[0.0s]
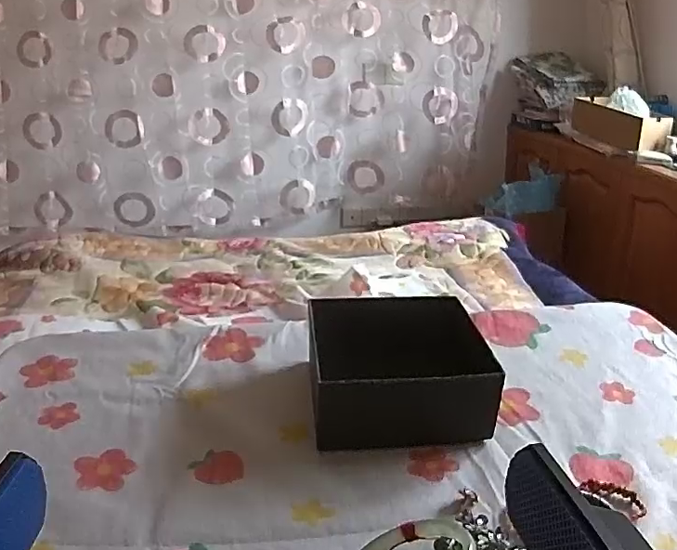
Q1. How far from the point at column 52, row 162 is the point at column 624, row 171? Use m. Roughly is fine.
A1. 2.1 metres

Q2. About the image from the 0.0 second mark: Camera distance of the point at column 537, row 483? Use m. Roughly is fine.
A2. 0.1 metres

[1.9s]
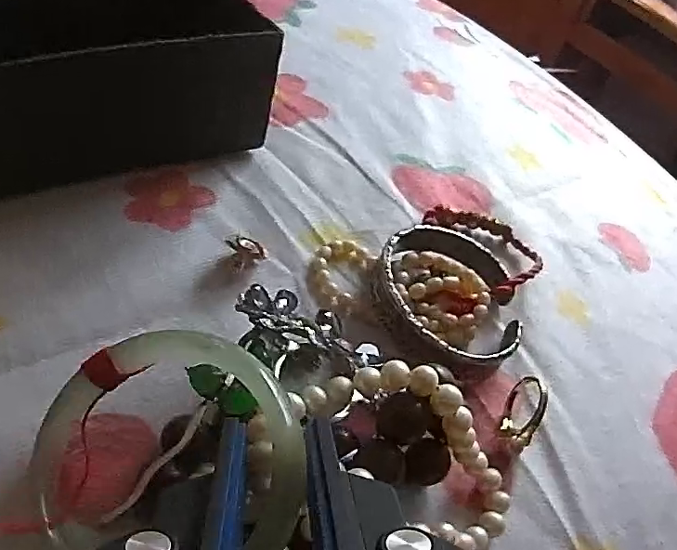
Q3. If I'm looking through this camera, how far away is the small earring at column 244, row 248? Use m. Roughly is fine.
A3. 0.2 metres

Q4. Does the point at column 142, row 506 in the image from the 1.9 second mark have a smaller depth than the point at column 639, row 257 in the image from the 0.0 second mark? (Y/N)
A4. Y

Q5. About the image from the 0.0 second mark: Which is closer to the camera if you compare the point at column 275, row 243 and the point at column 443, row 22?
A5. the point at column 275, row 243

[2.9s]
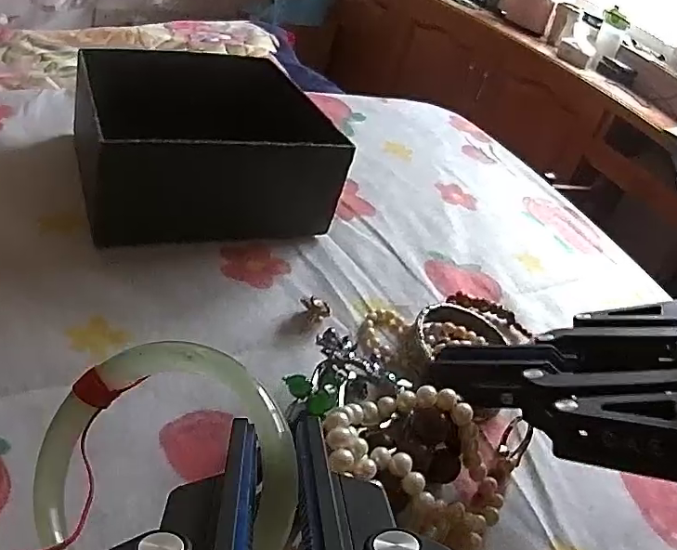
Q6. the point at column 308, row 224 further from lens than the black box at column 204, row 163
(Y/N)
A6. Y

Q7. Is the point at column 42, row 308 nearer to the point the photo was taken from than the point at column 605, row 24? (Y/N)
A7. Y

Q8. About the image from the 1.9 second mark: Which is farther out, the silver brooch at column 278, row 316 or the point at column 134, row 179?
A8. the point at column 134, row 179

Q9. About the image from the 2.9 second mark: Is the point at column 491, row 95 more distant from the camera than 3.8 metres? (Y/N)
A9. N

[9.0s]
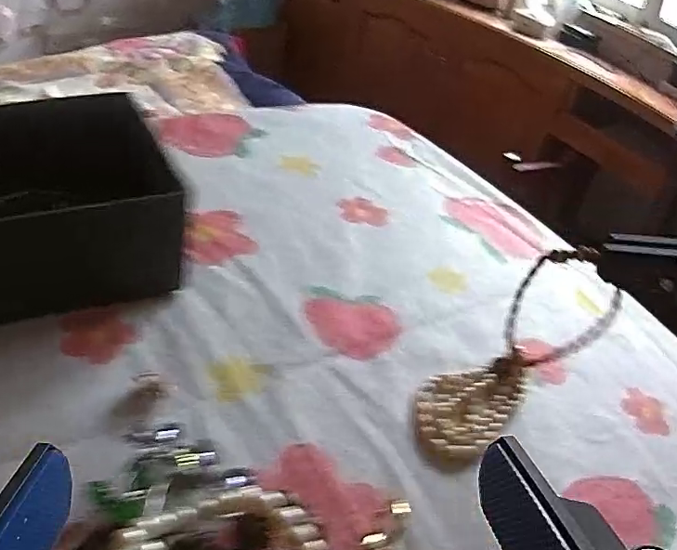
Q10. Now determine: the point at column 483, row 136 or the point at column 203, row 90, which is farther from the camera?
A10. the point at column 483, row 136

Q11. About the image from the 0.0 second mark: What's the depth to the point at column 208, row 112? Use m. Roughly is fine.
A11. 2.1 metres

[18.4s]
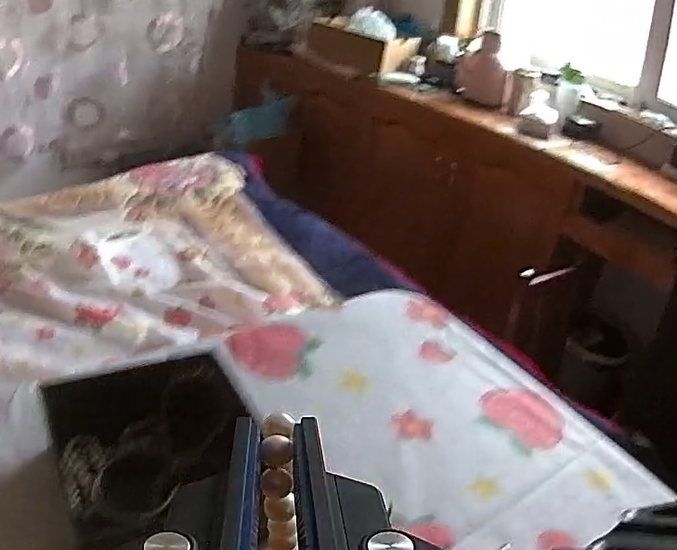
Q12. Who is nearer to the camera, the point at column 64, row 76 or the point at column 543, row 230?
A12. the point at column 543, row 230

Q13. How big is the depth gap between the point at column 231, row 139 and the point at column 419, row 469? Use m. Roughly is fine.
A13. 1.5 metres

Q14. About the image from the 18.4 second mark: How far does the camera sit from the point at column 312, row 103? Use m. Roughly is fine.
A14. 2.0 metres

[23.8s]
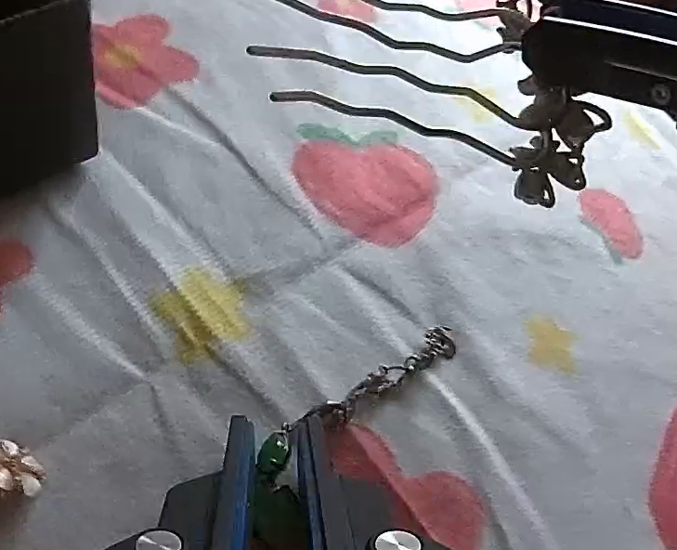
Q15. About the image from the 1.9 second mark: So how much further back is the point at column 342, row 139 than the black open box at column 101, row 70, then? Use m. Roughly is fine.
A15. 0.1 metres

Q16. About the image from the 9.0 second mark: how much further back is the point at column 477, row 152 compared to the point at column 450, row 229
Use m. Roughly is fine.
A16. 1.1 metres

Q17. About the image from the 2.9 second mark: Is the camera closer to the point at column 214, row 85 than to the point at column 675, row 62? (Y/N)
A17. Y

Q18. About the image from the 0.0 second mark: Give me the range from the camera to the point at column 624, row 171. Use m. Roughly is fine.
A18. 1.7 metres

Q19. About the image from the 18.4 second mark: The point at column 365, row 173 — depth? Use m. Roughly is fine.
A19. 1.9 metres

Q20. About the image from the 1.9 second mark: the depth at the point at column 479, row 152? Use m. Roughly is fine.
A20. 0.3 metres

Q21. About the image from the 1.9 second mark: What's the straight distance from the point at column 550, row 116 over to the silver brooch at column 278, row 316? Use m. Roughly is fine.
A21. 0.3 metres

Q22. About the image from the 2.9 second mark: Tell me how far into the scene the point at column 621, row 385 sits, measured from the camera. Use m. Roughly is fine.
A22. 0.2 metres

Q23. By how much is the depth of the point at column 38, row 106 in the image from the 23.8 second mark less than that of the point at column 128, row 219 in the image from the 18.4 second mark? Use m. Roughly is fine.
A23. 1.1 metres

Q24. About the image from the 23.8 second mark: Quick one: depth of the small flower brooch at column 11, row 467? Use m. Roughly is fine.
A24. 0.1 metres

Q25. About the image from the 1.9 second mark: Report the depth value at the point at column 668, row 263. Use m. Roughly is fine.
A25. 0.3 metres

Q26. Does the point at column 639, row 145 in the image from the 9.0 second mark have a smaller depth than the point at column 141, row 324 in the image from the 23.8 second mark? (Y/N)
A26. N

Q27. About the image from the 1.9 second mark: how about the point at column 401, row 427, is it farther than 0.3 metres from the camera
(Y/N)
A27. N

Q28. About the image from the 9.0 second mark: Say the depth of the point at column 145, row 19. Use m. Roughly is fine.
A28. 2.0 metres

